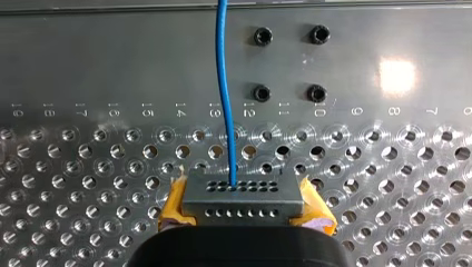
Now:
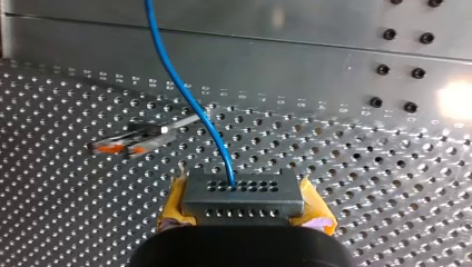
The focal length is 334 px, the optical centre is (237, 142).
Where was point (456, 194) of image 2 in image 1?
[407, 216]
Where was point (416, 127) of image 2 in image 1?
[330, 121]
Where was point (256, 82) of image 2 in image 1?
[67, 86]
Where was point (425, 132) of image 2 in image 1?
[346, 130]
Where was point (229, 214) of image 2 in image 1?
moved
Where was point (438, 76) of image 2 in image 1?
[349, 36]
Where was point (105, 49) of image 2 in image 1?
out of view
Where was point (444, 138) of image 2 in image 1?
[375, 134]
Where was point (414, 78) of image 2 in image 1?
[313, 44]
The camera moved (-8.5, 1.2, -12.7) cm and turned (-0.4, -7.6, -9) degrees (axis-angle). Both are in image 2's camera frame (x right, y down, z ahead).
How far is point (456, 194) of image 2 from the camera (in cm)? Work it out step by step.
Same point in image 1: (407, 216)
Lens distortion: small
With the camera's turn undone = (407, 216) rotated by (0.4, 7.6, 9) degrees = (451, 251)
Parallax in y = 251 - 194 = 57 px
Pixels from centre = 251 - 142 = 109 px
Depth = (focal length * move down - pixels from centre * move ahead) / parallax = (334 * 1.2 - 109 * (-12.7)) / 57 = (400.8 - (-1384.3)) / 57 = 1785.1 / 57 = 31.3 cm
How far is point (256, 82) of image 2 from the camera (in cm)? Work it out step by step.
Same point in image 1: (67, 86)
Lens distortion: small
With the camera's turn undone = (67, 86) rotated by (0.4, 7.6, 9) degrees = (129, 65)
Parallax in x = 129 - 256 = -127 px
Pixels from centre = 129 - 237 = -108 px
Depth = (focal length * move right - pixels from centre * move ahead) / parallax = (334 * (-8.5) - (-108) * (-12.7)) / (-127) = (-2839 - 1371.6) / (-127) = -4210.6 / (-127) = 33.2 cm
